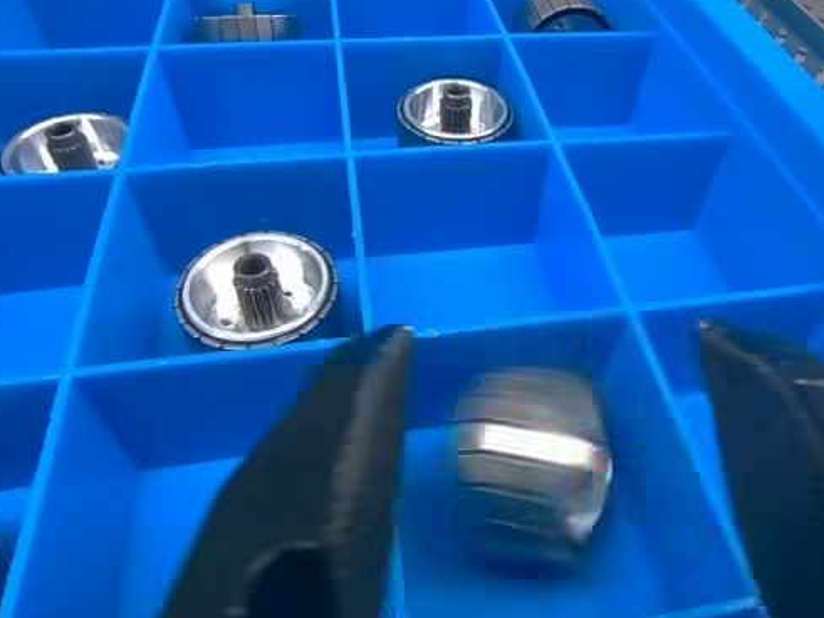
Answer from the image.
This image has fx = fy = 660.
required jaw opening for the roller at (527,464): 28 mm
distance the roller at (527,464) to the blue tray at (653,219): 97 mm
